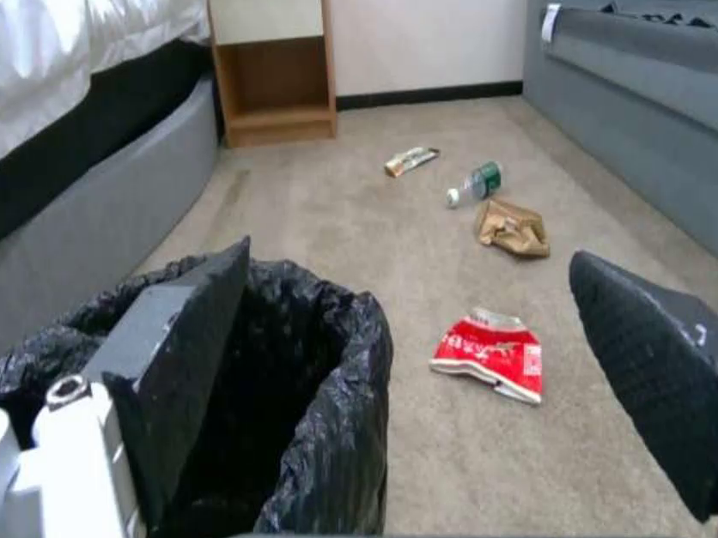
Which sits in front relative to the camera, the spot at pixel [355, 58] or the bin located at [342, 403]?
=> Between the spot at pixel [355, 58] and the bin located at [342, 403], the one more in the foreground is the bin located at [342, 403].
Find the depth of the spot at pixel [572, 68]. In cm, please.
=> Measured from the camera, the spot at pixel [572, 68] is 132.4 centimeters away.
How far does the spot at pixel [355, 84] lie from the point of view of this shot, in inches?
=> The z-distance from the camera to the spot at pixel [355, 84] is 70.8 inches.
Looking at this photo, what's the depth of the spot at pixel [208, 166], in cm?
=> The z-distance from the camera to the spot at pixel [208, 166] is 130.7 centimeters.
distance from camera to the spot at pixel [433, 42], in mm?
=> The distance between the lens and the spot at pixel [433, 42] is 1747 millimeters.
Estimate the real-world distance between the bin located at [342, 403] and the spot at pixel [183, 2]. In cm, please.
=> Going straight from the bin located at [342, 403] to the spot at pixel [183, 2] covers 121.6 centimeters.
